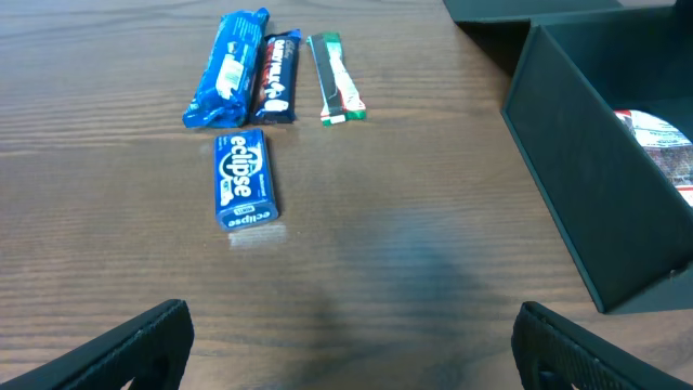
1. Does the blue Eclipse pack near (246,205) measure wider than 3 in? (yes/no)
no
2. If you start at the gum packet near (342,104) and move toward the blue Eclipse pack in the picture, do you go down or up?
down
